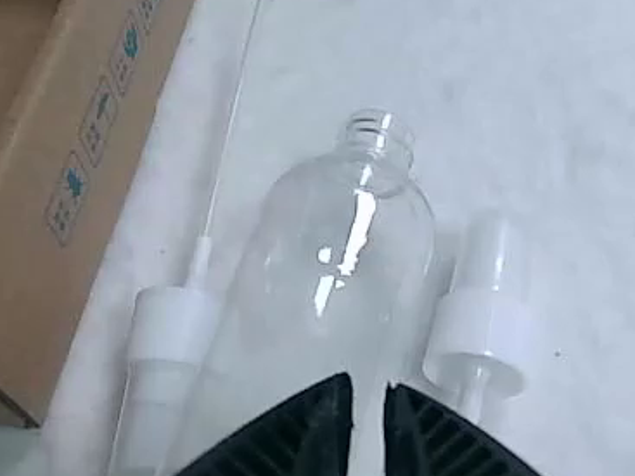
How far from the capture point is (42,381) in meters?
0.190

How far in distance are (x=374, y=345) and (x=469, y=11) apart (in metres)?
0.127

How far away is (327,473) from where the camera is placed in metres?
0.125

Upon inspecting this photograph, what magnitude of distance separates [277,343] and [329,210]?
39 millimetres

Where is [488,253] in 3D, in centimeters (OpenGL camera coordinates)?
(4.5, -0.4, -20.1)

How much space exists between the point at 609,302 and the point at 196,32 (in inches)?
6.16

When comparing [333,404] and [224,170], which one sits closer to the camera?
[333,404]

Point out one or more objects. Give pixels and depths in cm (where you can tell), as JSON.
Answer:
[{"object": "uncapped bottle", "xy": [326, 269], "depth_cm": 20.7}, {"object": "long tube", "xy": [205, 260], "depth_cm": 21.4}, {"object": "box", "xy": [0, 123]}]

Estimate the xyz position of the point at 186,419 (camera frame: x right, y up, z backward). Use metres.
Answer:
(-0.031, -0.043, -0.186)

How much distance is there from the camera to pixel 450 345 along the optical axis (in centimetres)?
18.3

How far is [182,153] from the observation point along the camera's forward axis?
0.237 meters

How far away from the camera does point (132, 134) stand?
0.228 metres

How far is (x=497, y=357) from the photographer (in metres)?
0.178

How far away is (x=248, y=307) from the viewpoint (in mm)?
204

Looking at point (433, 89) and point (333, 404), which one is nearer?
point (333, 404)

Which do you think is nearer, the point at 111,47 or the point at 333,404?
the point at 333,404

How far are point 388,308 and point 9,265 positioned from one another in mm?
89

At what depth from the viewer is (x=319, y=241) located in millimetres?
210
